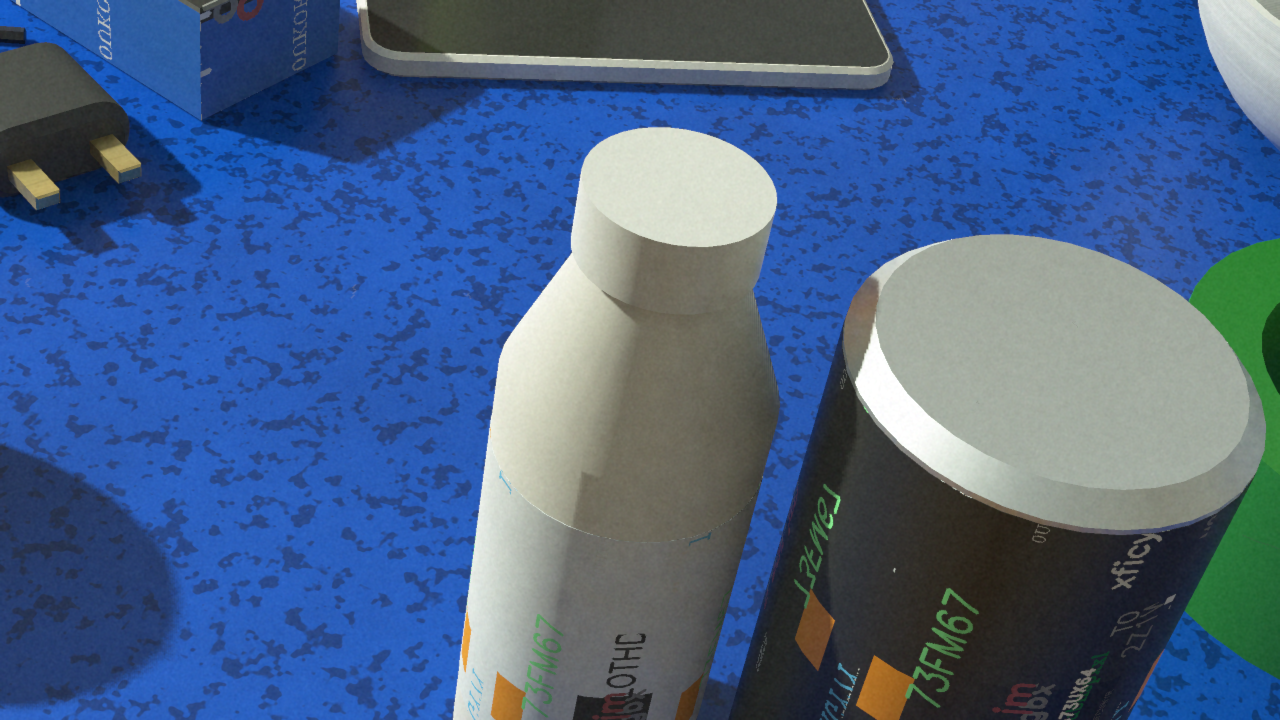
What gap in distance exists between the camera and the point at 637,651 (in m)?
0.315

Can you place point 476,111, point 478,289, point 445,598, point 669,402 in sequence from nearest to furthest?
point 669,402, point 445,598, point 478,289, point 476,111

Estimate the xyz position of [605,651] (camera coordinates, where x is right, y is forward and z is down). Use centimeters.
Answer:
(-0.6, 31.4, 5.0)

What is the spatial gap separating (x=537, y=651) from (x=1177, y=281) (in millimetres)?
263

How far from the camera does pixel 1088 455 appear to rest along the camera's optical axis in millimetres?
263

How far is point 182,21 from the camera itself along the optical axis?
48.0cm

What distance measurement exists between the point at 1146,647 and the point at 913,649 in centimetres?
3.7

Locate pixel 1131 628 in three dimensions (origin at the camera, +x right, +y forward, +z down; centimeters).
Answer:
(7.4, 27.7, 4.0)

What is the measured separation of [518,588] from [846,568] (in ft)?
0.195

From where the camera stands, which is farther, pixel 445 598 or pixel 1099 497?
pixel 445 598

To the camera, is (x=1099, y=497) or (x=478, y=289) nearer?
(x=1099, y=497)

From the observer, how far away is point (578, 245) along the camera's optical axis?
27.9 centimetres

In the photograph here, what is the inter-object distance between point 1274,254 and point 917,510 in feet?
0.690

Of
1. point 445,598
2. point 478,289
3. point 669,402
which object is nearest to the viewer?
point 669,402

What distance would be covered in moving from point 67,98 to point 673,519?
0.242 m

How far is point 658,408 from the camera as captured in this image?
283 mm

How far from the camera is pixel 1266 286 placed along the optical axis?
42.9 centimetres

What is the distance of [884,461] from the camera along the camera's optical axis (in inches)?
10.61

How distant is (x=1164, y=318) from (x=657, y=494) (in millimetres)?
85

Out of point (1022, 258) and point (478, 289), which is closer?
point (1022, 258)

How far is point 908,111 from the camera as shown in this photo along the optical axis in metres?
0.553

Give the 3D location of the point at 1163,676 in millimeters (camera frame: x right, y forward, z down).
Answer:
(114, 398, 69)

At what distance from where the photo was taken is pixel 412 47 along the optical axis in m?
0.524
